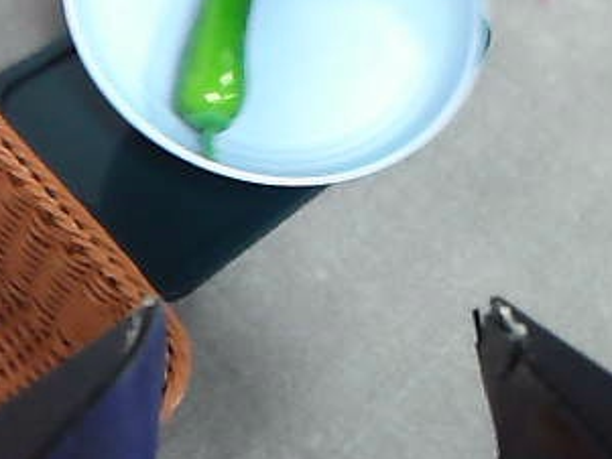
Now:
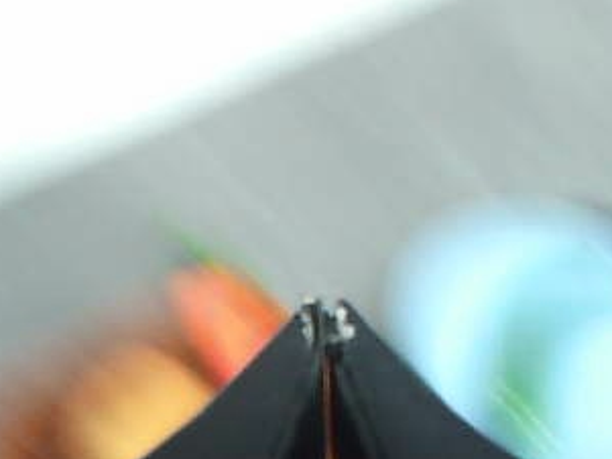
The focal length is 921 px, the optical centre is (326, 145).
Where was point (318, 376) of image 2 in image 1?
on the gripper
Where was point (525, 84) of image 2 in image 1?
out of view
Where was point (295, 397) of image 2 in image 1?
on the gripper
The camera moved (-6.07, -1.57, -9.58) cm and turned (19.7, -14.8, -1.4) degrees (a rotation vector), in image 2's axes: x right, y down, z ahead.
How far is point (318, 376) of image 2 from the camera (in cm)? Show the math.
Same point in image 1: it moves with the camera, so can't triangulate
Estimated depth ~ 11.1 cm
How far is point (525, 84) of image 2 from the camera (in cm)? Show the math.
Same point in image 1: out of view, so can't triangulate
Estimated depth ~ 86.5 cm
